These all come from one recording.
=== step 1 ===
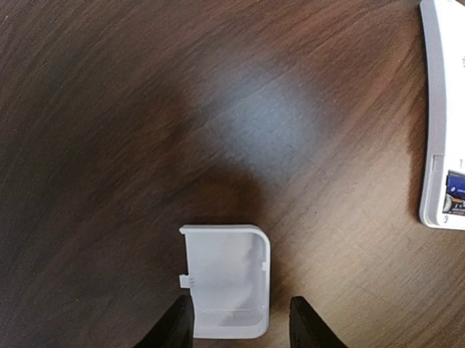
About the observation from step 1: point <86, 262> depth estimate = 10.9 cm
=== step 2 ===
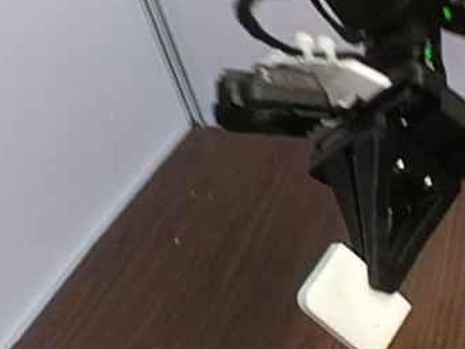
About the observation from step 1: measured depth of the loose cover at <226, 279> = 10.7 cm
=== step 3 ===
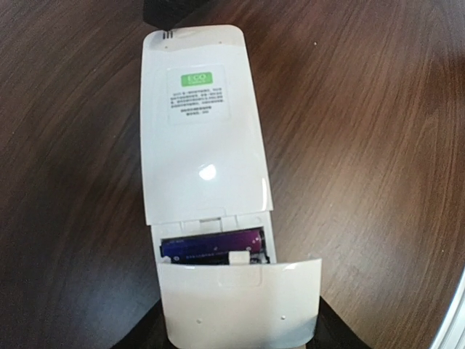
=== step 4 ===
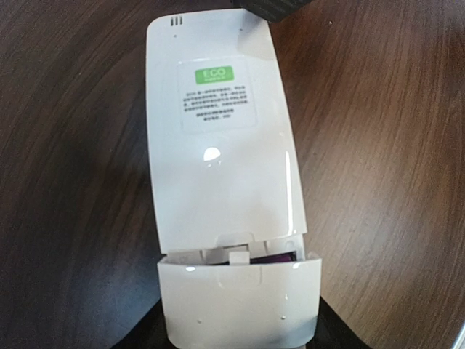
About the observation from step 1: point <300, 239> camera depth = 10.6 cm
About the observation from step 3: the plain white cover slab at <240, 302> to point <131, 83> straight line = 12.3 cm
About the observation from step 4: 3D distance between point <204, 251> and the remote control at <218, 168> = 3.0 cm
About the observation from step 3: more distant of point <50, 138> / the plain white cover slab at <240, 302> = point <50, 138>
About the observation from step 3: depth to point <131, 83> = 12.2 cm
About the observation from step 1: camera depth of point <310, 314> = 7.5 cm
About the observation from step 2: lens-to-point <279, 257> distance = 60.4 cm
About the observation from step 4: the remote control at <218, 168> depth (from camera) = 8.6 cm
